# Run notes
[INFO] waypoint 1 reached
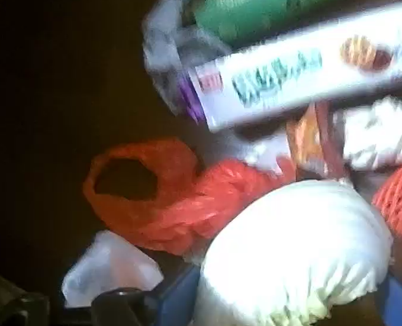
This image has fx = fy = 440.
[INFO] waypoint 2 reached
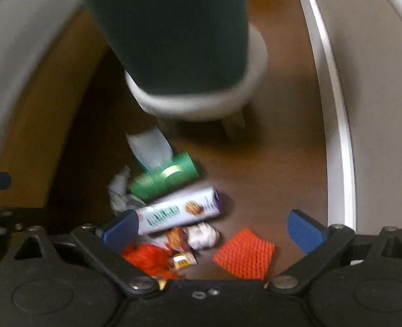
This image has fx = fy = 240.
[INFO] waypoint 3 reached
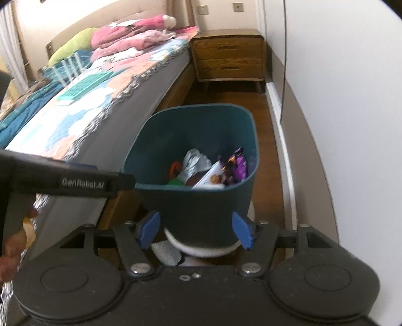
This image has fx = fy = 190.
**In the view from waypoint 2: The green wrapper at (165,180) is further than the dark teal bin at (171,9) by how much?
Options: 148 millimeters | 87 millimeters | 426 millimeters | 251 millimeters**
251 millimeters

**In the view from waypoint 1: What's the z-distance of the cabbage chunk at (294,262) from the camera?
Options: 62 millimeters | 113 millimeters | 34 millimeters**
113 millimeters

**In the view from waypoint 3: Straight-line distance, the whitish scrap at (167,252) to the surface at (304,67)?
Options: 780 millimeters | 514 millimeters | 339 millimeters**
780 millimeters

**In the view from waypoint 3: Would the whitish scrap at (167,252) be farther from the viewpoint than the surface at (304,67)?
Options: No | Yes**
Yes

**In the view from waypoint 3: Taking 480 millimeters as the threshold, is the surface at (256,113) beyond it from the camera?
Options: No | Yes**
Yes

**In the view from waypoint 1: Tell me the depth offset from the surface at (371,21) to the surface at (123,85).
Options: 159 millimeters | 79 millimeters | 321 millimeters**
159 millimeters

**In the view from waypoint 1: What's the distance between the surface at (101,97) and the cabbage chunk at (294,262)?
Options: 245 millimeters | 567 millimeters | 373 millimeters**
373 millimeters

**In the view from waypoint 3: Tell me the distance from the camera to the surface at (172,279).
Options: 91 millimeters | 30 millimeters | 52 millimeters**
52 millimeters

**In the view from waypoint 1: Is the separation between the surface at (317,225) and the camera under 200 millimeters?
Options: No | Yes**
Yes

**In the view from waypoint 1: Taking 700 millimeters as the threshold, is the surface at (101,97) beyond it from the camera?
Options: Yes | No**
No

